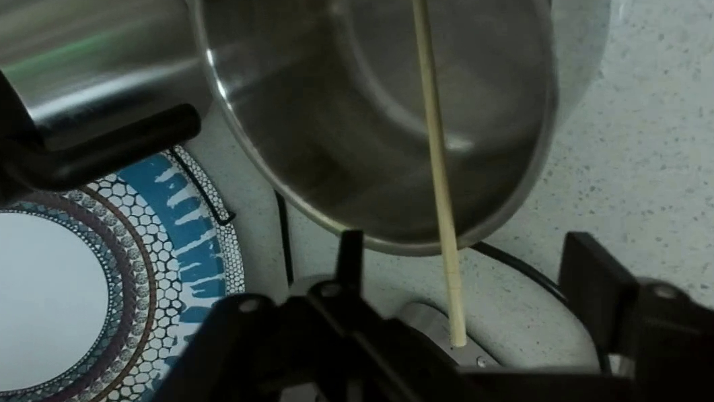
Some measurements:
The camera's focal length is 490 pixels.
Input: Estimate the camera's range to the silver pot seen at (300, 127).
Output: I'd estimate 27.7cm.
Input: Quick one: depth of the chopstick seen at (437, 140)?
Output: 21.4cm, roughly.
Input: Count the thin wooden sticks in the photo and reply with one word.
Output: One
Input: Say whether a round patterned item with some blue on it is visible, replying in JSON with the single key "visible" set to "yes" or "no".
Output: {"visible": "yes"}
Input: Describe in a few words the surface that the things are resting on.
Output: A pale grey speckled countertop
